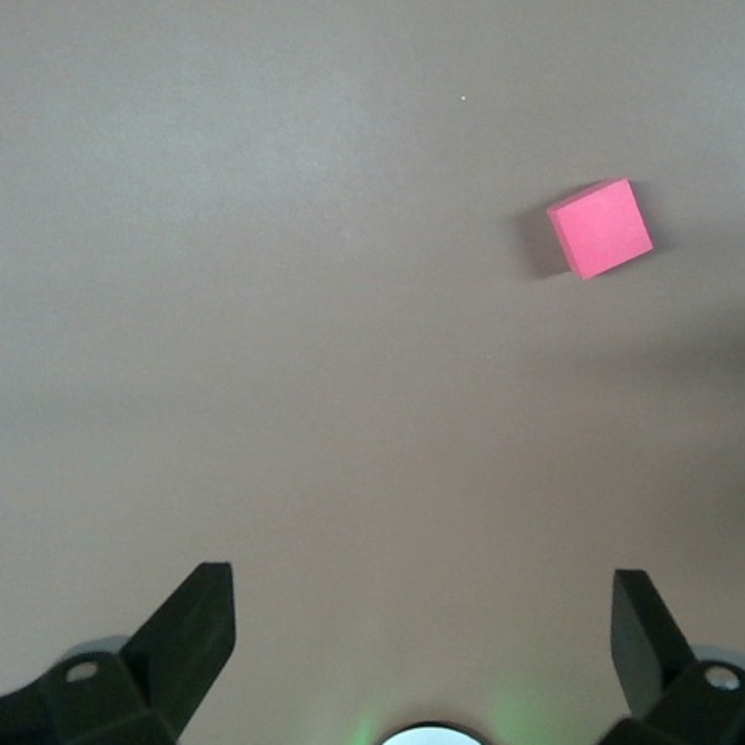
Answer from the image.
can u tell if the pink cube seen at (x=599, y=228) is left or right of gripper Should be right.
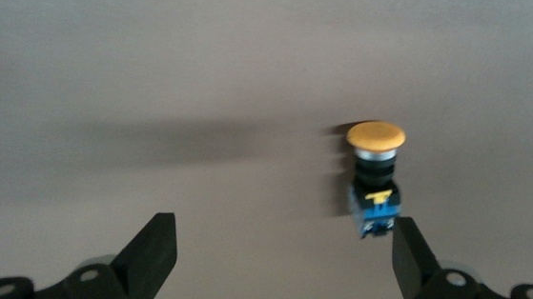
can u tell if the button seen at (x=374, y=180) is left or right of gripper Should be right.
